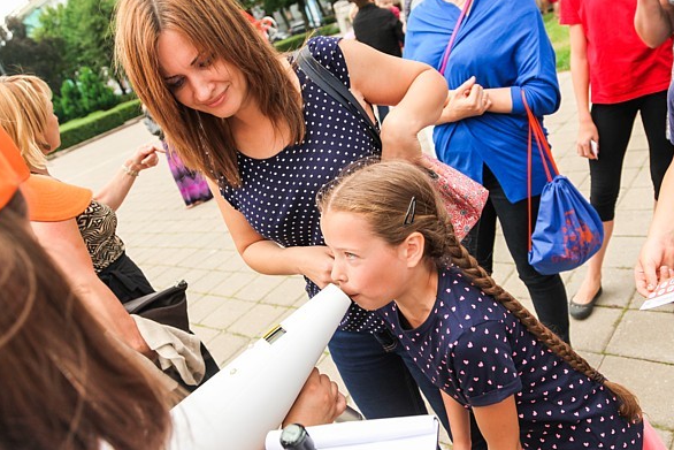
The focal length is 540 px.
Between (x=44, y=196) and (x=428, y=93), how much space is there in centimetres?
118

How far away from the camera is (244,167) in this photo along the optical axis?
1.73 meters

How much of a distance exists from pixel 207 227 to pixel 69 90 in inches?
1295

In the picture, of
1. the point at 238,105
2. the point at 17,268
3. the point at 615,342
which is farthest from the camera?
the point at 615,342

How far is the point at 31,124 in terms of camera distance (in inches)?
91.1

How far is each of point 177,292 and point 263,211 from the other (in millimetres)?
779

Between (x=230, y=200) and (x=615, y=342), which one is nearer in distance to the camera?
(x=230, y=200)

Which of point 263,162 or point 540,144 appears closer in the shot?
point 263,162

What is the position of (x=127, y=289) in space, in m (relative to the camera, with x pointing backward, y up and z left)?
(-2.39, -0.28, 0.92)

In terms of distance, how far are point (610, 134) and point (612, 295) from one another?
936 mm

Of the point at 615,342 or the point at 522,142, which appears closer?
the point at 522,142

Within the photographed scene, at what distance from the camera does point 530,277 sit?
2423 millimetres

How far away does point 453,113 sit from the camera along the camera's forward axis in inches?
88.0

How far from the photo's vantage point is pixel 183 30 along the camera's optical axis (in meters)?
1.52

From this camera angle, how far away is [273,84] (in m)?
1.65

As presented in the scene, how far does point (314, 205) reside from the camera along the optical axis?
1688 millimetres

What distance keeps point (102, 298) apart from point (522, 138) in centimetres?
175

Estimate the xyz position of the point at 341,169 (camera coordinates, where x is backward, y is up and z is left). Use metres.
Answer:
(-1.64, 0.17, -0.01)

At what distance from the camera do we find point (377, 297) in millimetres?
1425

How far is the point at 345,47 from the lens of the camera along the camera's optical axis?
1743 mm

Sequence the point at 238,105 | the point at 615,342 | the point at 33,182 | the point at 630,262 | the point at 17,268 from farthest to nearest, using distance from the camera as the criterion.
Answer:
the point at 630,262
the point at 615,342
the point at 238,105
the point at 33,182
the point at 17,268

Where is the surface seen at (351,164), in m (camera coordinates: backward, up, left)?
(-1.63, 0.18, -0.04)

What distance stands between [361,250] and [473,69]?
48.4 inches
